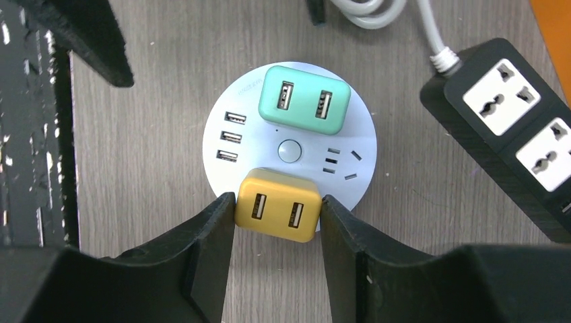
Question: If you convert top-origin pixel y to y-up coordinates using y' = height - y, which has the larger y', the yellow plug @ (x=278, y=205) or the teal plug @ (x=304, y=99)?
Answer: the teal plug

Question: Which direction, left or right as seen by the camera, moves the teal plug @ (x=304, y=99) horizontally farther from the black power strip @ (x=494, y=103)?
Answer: left

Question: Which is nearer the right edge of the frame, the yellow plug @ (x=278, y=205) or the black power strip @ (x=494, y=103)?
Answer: the black power strip

